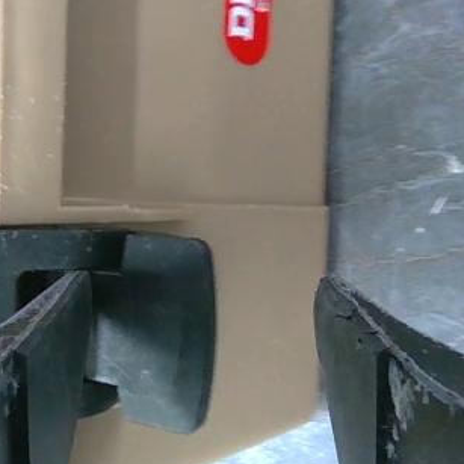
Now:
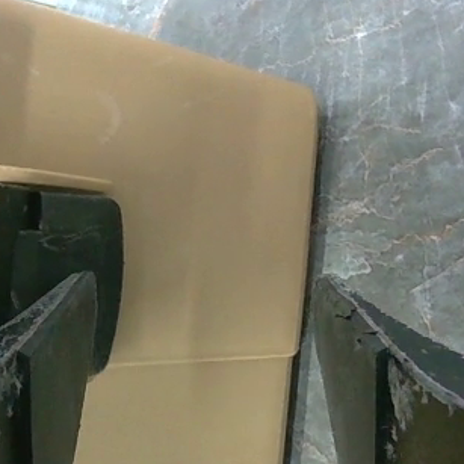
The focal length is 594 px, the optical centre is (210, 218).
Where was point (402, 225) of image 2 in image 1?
out of view
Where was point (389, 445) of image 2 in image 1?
on the gripper
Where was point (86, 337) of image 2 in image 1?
on the gripper
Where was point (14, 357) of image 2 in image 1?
on the gripper
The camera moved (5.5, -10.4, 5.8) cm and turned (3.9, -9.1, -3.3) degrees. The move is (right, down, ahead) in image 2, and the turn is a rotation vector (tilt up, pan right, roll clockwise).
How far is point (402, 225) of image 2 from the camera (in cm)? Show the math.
Match in image 1: out of view, so can't triangulate
Depth by eye ≈ 20.2 cm
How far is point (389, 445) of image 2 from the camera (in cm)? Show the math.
Match in image 1: it moves with the camera, so can't triangulate
Depth by eye ≈ 9.0 cm
